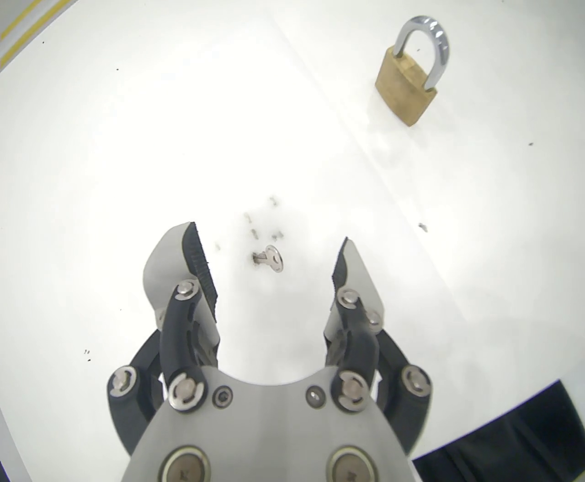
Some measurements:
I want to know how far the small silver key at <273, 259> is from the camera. It's 0.169 m away.
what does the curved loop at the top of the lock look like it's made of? shiny metal, maybe steel
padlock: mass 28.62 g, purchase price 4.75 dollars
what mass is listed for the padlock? 28.62 g
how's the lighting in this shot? bright, with a washed-out white surface
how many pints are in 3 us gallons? there are 24 us pints in 3 us gallons.
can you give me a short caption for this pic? robot gripper over a key, padlock nearby
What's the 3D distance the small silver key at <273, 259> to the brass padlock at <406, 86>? Close to 0.148 m.
